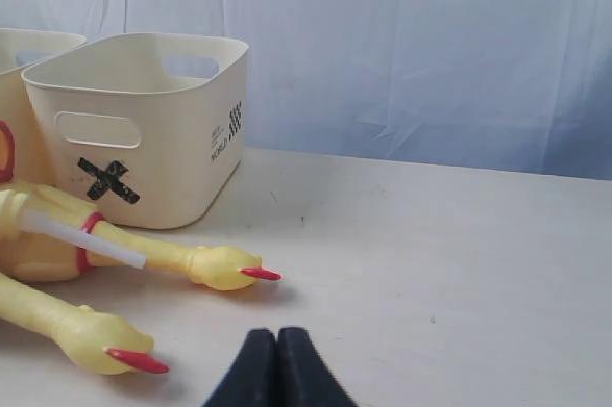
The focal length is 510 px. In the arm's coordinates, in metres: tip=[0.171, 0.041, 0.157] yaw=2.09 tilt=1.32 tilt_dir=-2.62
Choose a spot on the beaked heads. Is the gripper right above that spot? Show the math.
Beaked heads: at (101, 338)
Where the gripper would land: below the image
Gap right in the image ≈ -0.104 m
Gap up in the image ≈ 0.143 m
Image right, in the arm's axes = (cos(yaw), sin(yaw)) = (cos(2.09), sin(2.09)) = (-0.496, 0.868)
Image up, in the arm's axes = (-sin(yaw), cos(yaw)) = (-0.868, -0.496)
Move = gap right × image right + gap up × image up = -0.104 × (-0.496, 0.868) + 0.143 × (-0.868, -0.496) = (-0.073, -0.161) m
New position = tip + move = (0.171, 0.041) + (-0.073, -0.161) = (0.098, -0.120) m
Length of the move = √((-0.073)² + (-0.161)²) = 0.177 m
Lined up (within 0.02 m)? 0.177 ≥ 0.02, so no
